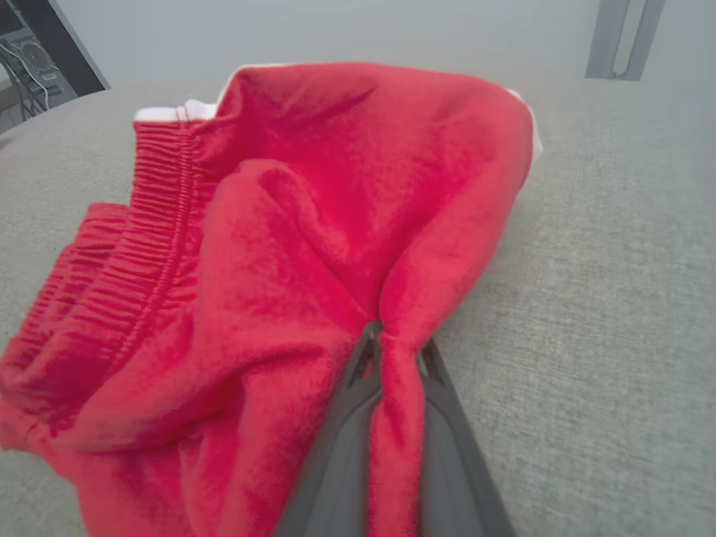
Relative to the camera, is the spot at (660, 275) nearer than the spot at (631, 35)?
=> Yes
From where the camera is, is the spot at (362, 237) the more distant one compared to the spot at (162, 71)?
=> No
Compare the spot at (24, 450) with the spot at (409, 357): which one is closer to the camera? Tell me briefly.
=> The spot at (409, 357).
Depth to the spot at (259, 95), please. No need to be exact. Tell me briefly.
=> 129 mm or so.
